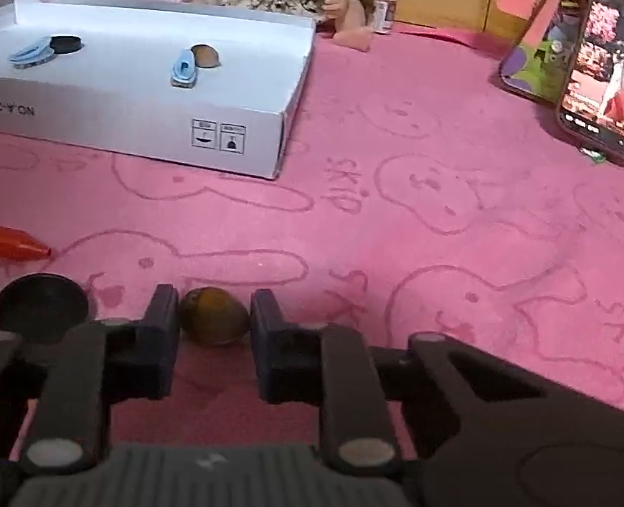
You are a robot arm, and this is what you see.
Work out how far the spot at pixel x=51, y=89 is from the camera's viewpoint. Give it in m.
Looks like 0.242 m.

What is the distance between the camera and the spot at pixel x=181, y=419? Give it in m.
Its depth is about 0.151 m.

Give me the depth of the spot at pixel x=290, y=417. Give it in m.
That's 0.160 m.

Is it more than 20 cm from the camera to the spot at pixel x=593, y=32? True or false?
true

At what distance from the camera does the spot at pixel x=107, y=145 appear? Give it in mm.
259 mm, roughly.

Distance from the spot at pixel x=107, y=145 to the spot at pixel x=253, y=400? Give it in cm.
Straight line: 16.6 cm.

